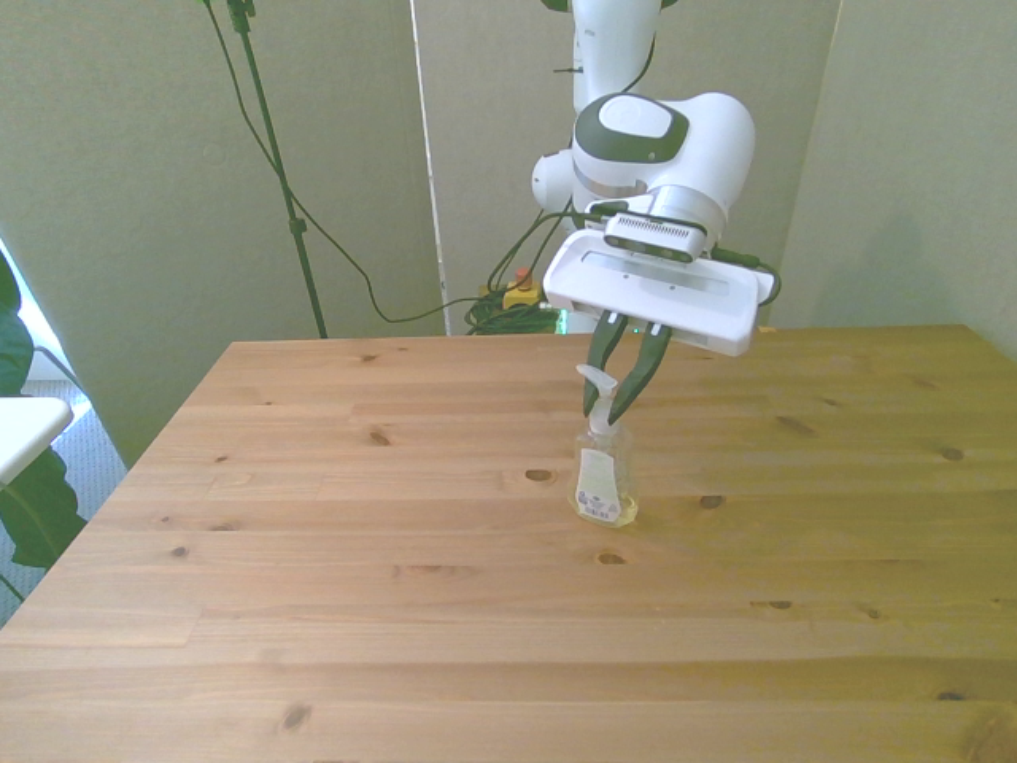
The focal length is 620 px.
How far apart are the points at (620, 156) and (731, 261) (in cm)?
14.5
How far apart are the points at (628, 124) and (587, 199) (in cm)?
9.4
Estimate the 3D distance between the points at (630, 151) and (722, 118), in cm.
9.7
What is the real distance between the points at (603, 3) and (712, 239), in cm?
31.6
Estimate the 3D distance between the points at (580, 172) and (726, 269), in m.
0.183
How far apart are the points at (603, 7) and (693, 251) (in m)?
0.320
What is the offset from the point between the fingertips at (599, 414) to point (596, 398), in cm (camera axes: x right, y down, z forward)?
-0.2, -1.4, 0.4
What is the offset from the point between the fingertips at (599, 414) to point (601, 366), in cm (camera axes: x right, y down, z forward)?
0.2, -4.3, 0.6
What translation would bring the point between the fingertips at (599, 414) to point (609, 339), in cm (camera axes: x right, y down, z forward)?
1.1, -6.8, 1.4
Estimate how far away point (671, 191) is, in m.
0.577
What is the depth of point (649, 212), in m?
0.579
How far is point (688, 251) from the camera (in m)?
0.575
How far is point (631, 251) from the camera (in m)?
0.593
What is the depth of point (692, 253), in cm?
57.8
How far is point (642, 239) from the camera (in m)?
0.592
